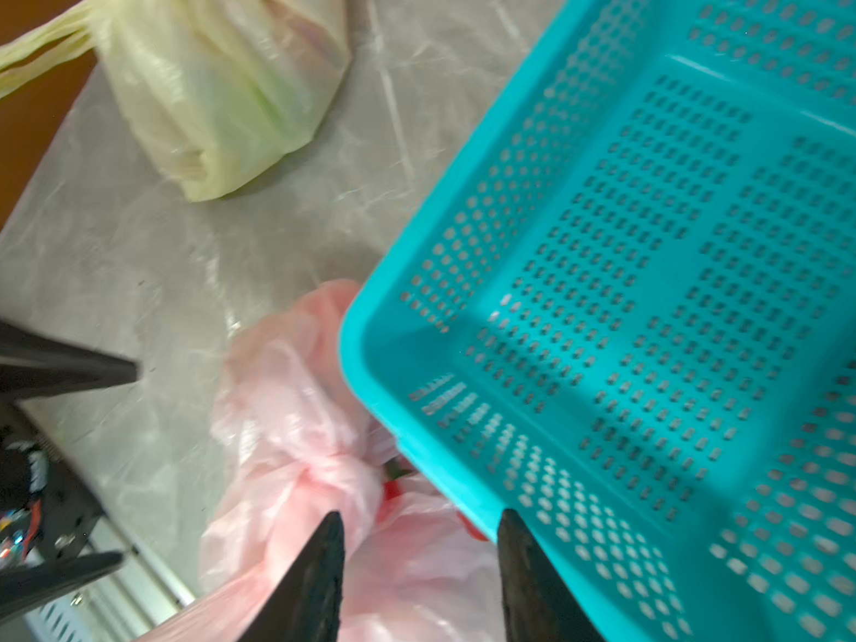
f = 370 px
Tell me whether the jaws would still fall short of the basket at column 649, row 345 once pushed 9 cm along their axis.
Yes
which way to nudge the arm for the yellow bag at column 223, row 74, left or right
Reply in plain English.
For alignment with the yellow bag at column 223, row 74, the direction of travel is left.
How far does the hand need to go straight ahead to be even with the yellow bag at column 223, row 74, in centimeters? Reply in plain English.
The remaining forward travel before the fingers are even with the yellow bag at column 223, row 74 is 28.8 cm.
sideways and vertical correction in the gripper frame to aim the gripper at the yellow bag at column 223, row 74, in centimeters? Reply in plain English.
The alignment correction needed for the yellow bag at column 223, row 74 in the tool frame is 16.6 cm left and 12.3 cm up.
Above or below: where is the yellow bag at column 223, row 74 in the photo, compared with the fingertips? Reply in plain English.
In the photo, the yellow bag at column 223, row 74 is above the fingertips.
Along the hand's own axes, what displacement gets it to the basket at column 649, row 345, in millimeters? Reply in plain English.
Measured from the fingertips in the gripper frame, the basket at column 649, row 345 lies 156 mm right, 40 mm down and 162 mm forward.
